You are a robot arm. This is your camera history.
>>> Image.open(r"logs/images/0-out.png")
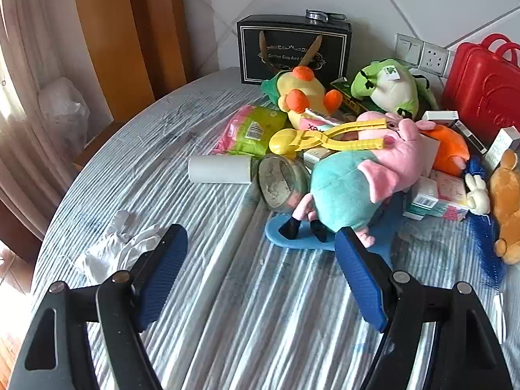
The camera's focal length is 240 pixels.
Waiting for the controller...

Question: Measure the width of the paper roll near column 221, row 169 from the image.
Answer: 0.046 m

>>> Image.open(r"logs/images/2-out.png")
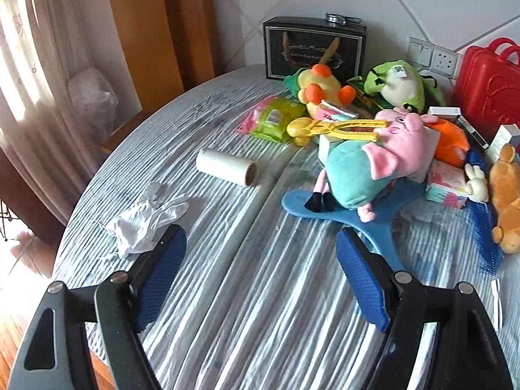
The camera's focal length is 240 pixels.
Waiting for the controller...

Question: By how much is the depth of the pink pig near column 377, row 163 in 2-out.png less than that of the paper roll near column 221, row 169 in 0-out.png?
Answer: 0.067 m

